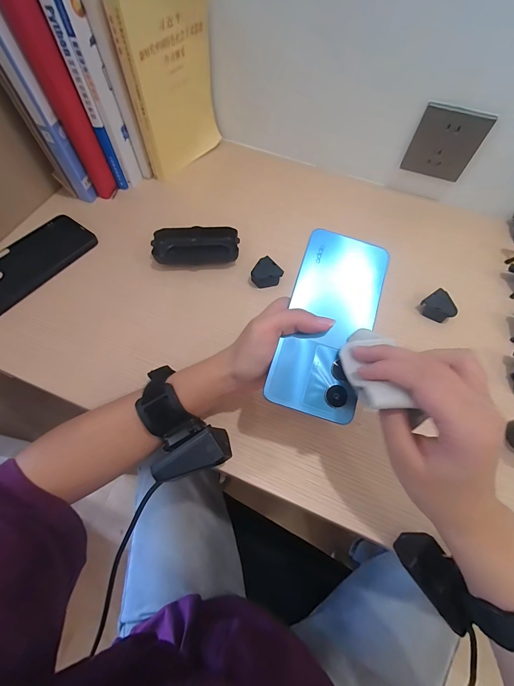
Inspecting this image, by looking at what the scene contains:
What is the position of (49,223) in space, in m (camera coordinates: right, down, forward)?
(-0.290, -0.167, 0.412)

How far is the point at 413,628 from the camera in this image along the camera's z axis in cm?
43.5

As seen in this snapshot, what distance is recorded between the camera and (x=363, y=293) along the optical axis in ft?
0.85

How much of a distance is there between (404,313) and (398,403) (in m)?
0.23

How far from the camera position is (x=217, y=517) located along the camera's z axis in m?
0.53

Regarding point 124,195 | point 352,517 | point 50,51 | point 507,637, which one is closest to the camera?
point 507,637

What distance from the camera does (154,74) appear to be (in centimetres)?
37.6

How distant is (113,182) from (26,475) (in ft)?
1.34

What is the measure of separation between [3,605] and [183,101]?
584 millimetres

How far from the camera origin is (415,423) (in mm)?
213

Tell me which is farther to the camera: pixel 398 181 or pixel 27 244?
pixel 398 181

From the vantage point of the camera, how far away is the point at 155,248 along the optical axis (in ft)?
1.28

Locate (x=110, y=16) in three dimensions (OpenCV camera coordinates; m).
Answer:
(-0.159, -0.353, 0.319)

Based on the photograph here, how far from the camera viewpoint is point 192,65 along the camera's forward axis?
41.3cm

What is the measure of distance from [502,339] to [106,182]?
58.6 cm

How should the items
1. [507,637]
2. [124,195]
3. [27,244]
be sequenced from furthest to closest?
[124,195] > [27,244] > [507,637]

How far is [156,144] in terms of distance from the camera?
16.84 inches

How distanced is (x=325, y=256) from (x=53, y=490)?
1.021 ft

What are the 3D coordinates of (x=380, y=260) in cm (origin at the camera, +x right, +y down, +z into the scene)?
(11.2, -7.5, 26.7)

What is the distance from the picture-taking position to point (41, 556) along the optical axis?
0.777ft

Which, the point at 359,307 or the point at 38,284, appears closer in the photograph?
the point at 359,307

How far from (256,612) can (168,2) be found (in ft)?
2.57
